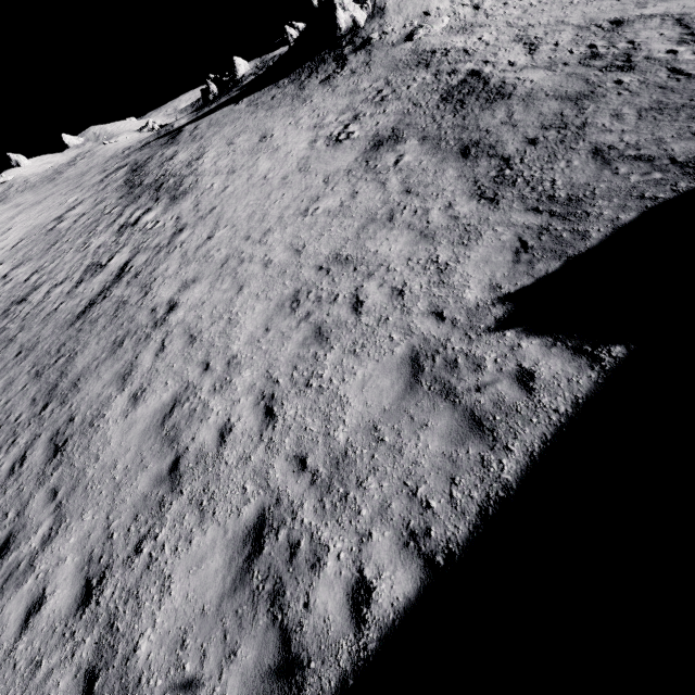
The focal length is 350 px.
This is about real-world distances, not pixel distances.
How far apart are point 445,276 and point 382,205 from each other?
172 inches

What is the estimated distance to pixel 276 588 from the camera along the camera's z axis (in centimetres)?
496

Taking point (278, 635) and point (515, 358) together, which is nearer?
point (278, 635)

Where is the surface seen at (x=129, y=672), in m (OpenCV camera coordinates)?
(-3.04, 4.54, 4.85)

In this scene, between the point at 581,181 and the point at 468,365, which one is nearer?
the point at 468,365

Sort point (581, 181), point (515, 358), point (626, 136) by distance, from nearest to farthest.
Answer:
1. point (515, 358)
2. point (581, 181)
3. point (626, 136)

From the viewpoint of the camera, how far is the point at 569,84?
1281 centimetres

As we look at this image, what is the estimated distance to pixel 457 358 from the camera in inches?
260

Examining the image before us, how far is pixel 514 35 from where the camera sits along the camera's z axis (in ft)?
59.7

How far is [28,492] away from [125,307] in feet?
20.8

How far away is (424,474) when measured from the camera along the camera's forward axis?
5340mm

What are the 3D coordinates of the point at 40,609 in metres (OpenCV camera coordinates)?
(-5.20, 4.45, 5.89)

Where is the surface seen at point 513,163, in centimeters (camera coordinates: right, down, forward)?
(502, -558, 1054)

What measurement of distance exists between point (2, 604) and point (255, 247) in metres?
10.4

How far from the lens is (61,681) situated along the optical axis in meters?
5.04

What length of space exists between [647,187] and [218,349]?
35.8 feet

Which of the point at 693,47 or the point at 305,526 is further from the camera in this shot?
the point at 693,47

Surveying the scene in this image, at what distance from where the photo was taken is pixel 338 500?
5559mm

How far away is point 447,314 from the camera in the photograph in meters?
7.47

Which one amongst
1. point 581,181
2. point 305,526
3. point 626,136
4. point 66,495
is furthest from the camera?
point 626,136

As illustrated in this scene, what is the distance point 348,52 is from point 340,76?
3868 mm

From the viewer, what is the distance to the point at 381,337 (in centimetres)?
762

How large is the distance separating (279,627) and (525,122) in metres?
15.4
